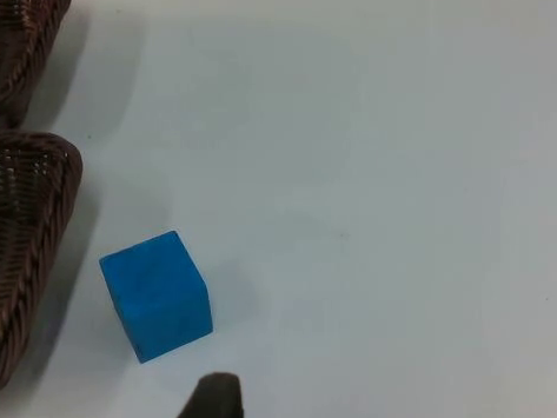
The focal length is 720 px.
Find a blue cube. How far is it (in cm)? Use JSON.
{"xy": [158, 294], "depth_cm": 40.6}
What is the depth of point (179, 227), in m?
0.502
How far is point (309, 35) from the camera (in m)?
0.642
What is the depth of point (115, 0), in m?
0.679
